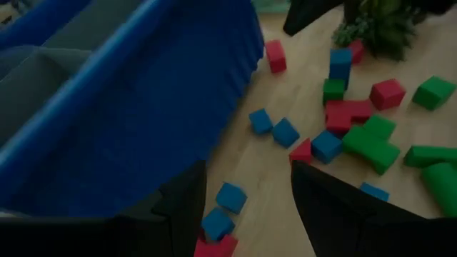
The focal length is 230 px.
**Question:** Splitting the picture with one vertical line so the green block at pixel x=435, y=90 and the long blue block at pixel x=325, y=143 land on different sides, which side gets the green block at pixel x=435, y=90: right or left?
**Answer:** right

**Question:** If the photo is cropped starting at the lower edge, would the long blue block at pixel x=325, y=143 be removed before the green block at pixel x=435, y=90?
**Answer:** yes

**Question:** Suppose a camera move to centre the green block at pixel x=435, y=90 is too large. Which side of centre will the green block at pixel x=435, y=90 end up on, right or left?
**Answer:** left

**Question:** If this photo were rotated a quarter turn clockwise, which part would the long blue block at pixel x=325, y=143 end up in, bottom or top?
**Answer:** bottom

**Question:** Scanning upward from the bottom edge of the image, which of the green block at pixel x=435, y=90 or the long blue block at pixel x=325, y=143 do you hit first?
**Answer:** the long blue block

